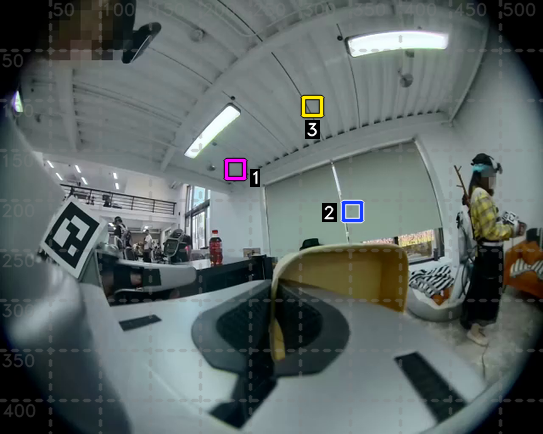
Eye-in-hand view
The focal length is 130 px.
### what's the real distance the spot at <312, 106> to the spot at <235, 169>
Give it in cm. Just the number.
208

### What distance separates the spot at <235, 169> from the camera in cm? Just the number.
287

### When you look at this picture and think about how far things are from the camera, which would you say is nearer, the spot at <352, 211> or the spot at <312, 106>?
spot at <312, 106>

